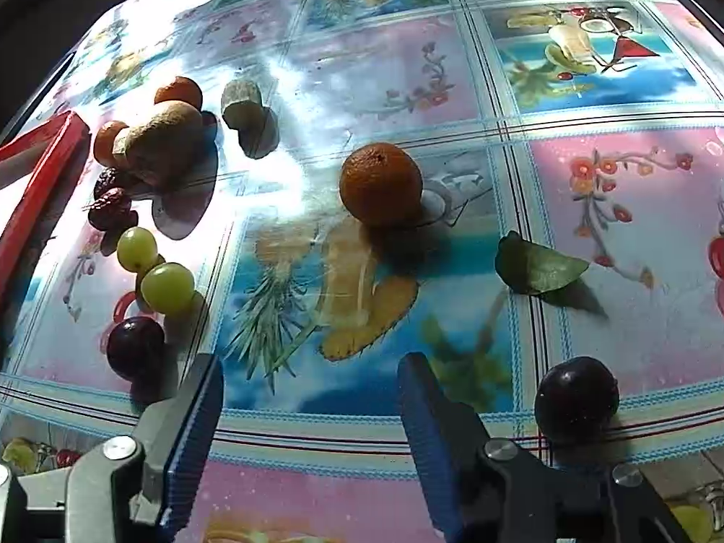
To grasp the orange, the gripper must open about 0.036 metres.
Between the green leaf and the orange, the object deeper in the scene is the orange.
